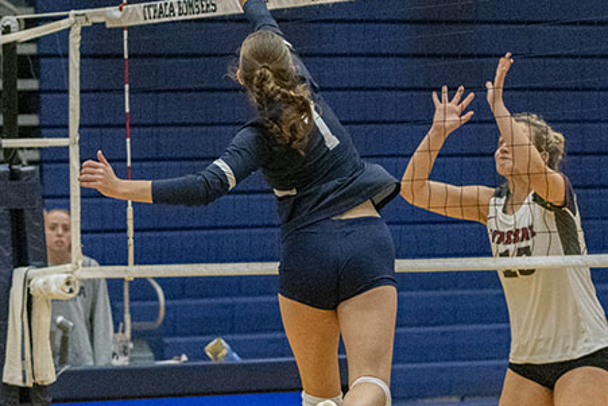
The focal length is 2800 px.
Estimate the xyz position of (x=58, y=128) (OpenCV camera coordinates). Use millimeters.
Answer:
(-1883, -569, 21465)

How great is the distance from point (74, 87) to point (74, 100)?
0.27ft

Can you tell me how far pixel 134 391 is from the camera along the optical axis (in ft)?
47.1

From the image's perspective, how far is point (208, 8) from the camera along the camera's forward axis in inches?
453

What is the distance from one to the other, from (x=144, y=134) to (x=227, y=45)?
1020 mm

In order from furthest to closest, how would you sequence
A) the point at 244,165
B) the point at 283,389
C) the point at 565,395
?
1. the point at 283,389
2. the point at 565,395
3. the point at 244,165

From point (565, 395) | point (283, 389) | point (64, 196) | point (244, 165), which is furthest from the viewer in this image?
point (64, 196)

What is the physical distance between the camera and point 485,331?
22219 millimetres

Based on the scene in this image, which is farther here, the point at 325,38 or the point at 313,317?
the point at 325,38

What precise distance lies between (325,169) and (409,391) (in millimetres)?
12745

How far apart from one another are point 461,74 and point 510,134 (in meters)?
11.7

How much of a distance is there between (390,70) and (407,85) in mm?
234

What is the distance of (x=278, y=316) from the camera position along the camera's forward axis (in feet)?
71.0

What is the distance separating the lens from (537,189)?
10535 millimetres

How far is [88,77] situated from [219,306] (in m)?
2.06

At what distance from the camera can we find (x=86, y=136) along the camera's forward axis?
21653mm

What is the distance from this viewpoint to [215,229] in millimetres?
21950

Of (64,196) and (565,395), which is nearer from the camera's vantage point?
(565,395)

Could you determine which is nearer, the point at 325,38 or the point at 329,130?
the point at 329,130

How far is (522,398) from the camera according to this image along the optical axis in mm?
10429

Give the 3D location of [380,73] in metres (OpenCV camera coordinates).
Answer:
(0.63, -1.05, 22.78)

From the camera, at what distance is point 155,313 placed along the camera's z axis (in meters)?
21.3

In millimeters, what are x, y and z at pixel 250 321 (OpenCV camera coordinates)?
(-419, 923, 21759)
